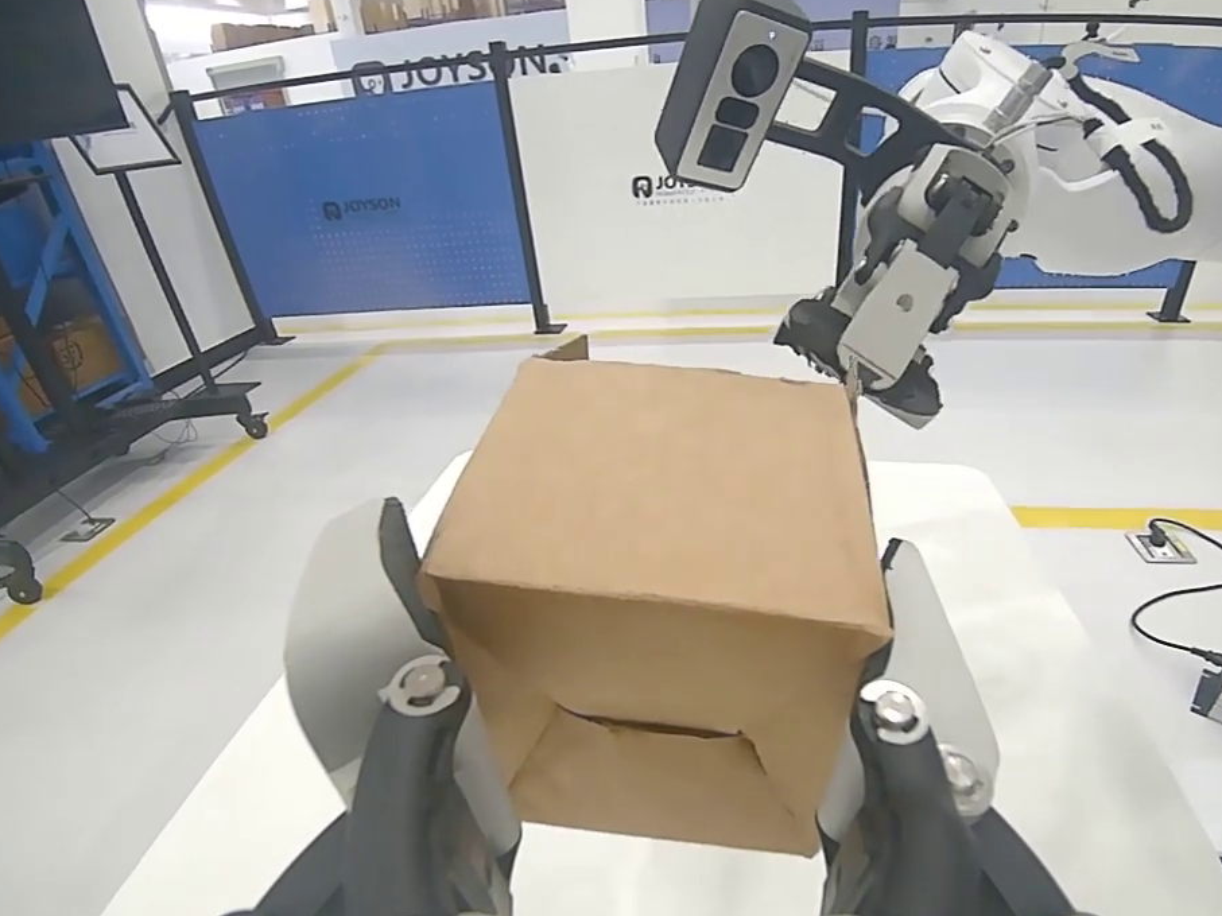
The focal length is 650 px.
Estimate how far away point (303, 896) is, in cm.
7.6
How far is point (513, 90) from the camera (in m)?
2.57
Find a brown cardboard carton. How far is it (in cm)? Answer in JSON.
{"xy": [652, 577], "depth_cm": 10.1}
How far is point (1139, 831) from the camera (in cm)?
35.1
